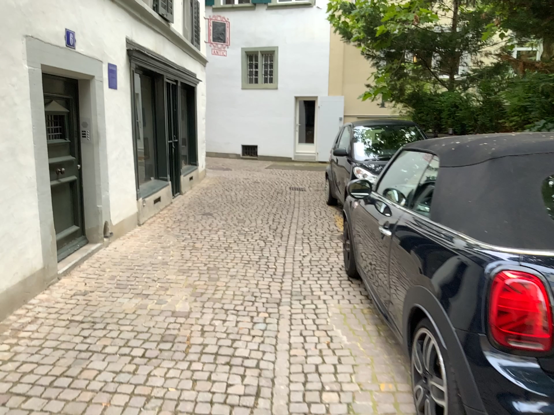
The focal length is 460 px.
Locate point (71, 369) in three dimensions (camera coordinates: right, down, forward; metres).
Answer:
(-1.19, 0.96, 2.75)

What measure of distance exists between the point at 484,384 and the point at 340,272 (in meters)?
3.09

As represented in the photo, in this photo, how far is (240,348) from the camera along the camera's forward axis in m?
3.13

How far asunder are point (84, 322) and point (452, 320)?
263cm

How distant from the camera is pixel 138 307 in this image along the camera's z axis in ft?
12.3

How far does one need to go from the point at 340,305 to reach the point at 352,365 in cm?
103

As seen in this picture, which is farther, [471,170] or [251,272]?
[251,272]

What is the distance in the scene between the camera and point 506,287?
1.70 metres

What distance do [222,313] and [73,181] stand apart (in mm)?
2209

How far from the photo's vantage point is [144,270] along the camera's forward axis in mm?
4676

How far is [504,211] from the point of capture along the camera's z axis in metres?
1.92

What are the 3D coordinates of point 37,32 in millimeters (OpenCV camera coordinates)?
(-1863, -1388, 3662)

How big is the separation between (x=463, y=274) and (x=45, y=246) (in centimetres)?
327

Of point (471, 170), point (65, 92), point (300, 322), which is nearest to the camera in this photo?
point (471, 170)

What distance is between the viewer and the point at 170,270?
15.4 feet

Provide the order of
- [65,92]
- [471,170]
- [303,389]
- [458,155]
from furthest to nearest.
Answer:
[65,92] → [303,389] → [458,155] → [471,170]

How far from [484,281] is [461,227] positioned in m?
0.42

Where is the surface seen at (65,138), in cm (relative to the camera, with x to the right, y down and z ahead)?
(-200, -67, 447)

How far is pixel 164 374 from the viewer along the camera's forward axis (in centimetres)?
275

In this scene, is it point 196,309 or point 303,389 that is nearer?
point 303,389

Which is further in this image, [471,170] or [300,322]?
[300,322]

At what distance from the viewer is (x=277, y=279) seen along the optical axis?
4.57 m

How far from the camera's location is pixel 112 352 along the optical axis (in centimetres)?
298
